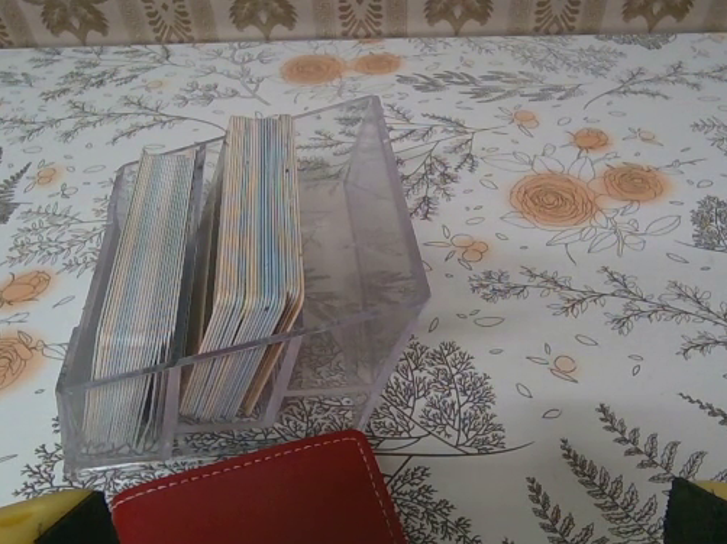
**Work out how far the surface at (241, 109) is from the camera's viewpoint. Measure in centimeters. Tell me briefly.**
The distance between the lens and the surface at (241, 109) is 33.0 centimeters.

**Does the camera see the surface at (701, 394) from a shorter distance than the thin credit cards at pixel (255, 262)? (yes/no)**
No

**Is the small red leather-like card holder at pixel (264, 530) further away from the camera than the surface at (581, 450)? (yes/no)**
No

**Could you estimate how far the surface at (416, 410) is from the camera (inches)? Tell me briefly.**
The surface at (416, 410) has a depth from the camera of 7.4 inches.

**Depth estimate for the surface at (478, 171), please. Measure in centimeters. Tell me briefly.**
The surface at (478, 171) sits 27.8 centimeters from the camera.

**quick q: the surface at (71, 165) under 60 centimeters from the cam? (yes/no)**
Yes

